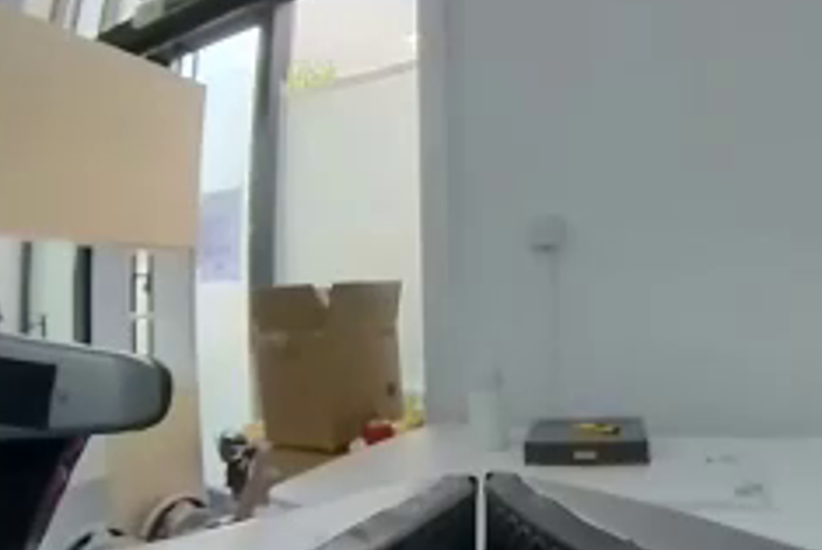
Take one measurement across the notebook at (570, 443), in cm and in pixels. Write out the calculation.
Actual span ~ 23.7 cm
Opposite edges: (522, 443), (648, 443)
Apparent span = 648 - 522 = 126 px
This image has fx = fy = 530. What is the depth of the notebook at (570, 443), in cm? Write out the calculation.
Distance = focal length * actual span / apparent span = 530 * 23.7 / 126 = 99.7 cm
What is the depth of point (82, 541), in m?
1.171
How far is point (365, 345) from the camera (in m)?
1.398
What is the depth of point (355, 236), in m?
2.014
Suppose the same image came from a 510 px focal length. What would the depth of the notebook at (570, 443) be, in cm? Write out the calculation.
Distance = focal length * actual span / apparent span = 510 * 23.7 / 126 = 95.9 cm
